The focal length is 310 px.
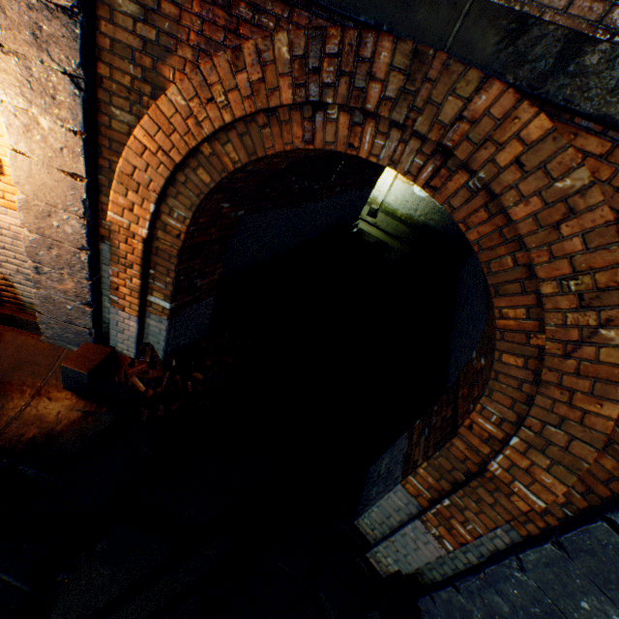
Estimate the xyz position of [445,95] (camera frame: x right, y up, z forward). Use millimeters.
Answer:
(803, 1266, 1829)

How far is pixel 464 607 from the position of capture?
2.74 m

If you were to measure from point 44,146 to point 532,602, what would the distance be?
5381mm

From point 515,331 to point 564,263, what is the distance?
0.57 metres

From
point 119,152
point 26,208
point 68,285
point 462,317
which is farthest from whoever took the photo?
point 462,317

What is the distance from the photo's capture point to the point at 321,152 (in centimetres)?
295

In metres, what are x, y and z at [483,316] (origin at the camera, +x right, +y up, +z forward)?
(3.48, -0.15, 6.20)

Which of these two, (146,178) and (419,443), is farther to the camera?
(419,443)

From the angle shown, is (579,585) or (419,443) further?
(419,443)

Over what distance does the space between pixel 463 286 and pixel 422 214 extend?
7781 millimetres

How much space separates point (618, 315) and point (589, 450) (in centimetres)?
88

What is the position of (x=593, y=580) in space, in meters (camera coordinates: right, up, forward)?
(1.86, -1.78, 2.03)

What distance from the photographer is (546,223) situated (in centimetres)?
180

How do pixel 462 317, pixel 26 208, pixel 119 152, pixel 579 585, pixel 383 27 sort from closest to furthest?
pixel 383 27 → pixel 579 585 → pixel 119 152 → pixel 26 208 → pixel 462 317

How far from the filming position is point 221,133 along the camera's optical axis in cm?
256

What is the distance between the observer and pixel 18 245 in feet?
11.4

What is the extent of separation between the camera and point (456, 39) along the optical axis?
1.74 m

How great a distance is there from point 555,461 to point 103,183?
4.39 metres

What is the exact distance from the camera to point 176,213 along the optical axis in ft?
10.00

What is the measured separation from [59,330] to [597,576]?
5.58 m

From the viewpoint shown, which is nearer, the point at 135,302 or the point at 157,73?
the point at 157,73

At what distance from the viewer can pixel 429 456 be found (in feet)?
9.70

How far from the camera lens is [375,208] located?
16.3 m
